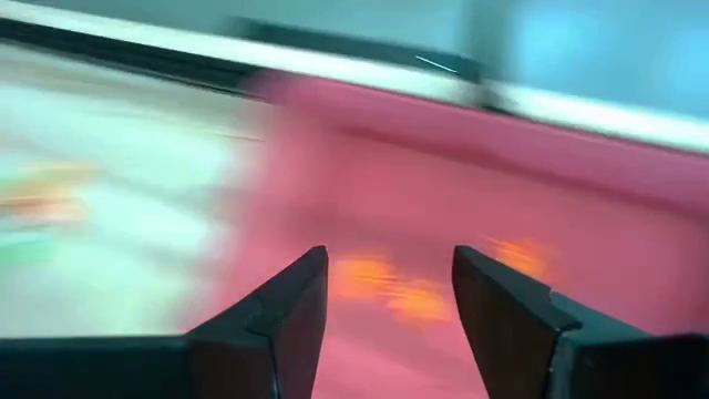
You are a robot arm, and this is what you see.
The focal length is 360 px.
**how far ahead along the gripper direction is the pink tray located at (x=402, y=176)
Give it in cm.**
About 12.5 cm.

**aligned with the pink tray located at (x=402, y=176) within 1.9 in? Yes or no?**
Yes.

